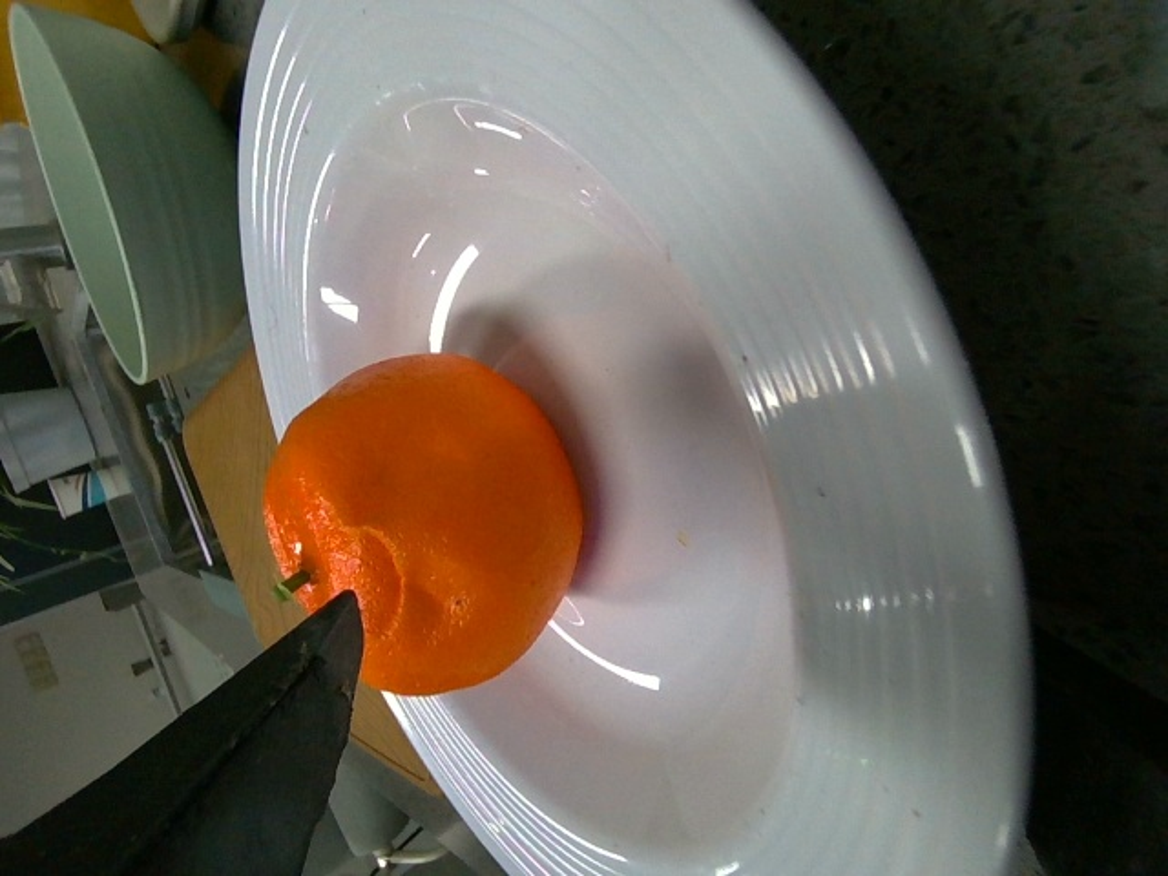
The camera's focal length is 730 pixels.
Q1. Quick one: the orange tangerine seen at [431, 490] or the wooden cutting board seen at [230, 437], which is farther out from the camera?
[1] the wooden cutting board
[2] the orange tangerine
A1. 1

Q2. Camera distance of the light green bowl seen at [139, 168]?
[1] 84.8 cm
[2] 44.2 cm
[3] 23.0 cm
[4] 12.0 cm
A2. 3

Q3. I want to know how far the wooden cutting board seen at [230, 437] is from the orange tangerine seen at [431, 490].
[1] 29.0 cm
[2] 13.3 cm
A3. 1

